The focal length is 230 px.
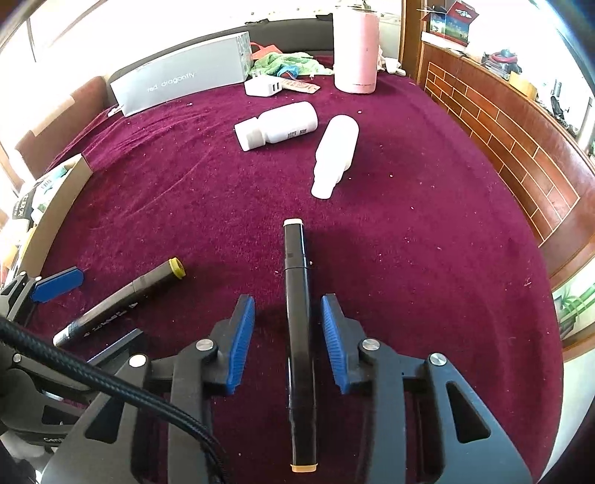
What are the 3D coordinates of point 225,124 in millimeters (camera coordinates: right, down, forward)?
(-74, -148, 251)

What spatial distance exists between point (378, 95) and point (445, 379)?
36.2 centimetres

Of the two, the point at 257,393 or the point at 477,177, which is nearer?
the point at 257,393

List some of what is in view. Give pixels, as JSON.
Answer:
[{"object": "pink flask", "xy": [355, 48]}]

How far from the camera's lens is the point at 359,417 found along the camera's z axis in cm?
8.8

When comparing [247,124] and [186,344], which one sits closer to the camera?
[186,344]

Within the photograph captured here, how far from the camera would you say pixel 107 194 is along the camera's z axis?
207 mm

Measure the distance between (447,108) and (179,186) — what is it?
1089mm

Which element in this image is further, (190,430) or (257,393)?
(257,393)

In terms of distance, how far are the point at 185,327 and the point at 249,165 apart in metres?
0.15

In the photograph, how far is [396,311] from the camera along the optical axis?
11.7 centimetres

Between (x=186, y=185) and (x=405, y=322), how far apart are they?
8.06 inches

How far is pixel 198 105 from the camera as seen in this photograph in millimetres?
310

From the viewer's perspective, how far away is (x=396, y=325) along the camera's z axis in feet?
0.37

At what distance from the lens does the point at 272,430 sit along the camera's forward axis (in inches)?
3.47

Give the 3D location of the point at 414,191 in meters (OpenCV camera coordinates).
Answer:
(0.106, -0.043, 0.165)

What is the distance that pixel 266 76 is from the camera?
294 millimetres

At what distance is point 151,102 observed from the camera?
1.119 feet
